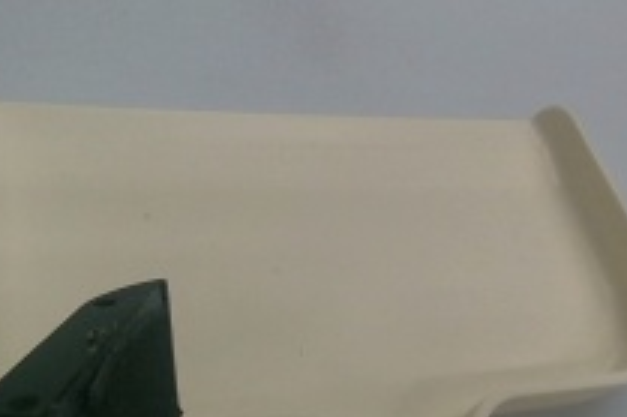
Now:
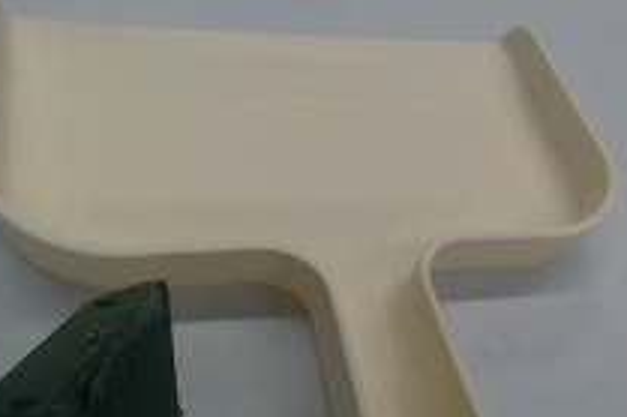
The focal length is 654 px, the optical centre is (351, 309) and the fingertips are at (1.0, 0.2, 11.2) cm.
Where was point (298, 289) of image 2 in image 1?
out of view
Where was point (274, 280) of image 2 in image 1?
out of view
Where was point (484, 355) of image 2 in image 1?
out of view
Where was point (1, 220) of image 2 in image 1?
out of view
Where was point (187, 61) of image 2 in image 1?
[186, 150]
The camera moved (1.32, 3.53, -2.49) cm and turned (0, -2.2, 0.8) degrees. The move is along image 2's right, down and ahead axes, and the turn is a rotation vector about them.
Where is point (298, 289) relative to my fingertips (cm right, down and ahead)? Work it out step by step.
In image 1: out of view, so can't triangulate
Estimated depth ≈ 16.0 cm
Right of the camera = (x − centre x) × depth / focal length = (298 − 351) × 16.0 / 654 = -1.3 cm
Down from the camera = (y − centre y) × depth / focal length = (289 − 309) × 16.0 / 654 = -0.5 cm
Offset = (right, down, depth) − fingertips = (-1.3, -0.5, 16.0) − (1.0, 0.2, 11.2) = (-2.3, -0.7, 4.8) cm
Between the fingers? no
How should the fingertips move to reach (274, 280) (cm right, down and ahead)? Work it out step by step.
In image 1: out of view, so can't triangulate
Estimated depth ≈ 16.1 cm
Right of the camera = (x − centre x) × depth / focal length = (274 − 351) × 16.1 / 654 = -1.9 cm
Down from the camera = (y − centre y) × depth / focal length = (280 − 309) × 16.1 / 654 = -0.7 cm
Offset = (right, down, depth) − fingertips = (-1.9, -0.7, 16.1) − (1.0, 0.2, 11.2) = (-2.9, -0.9, 4.9) cm
Between the fingers? no
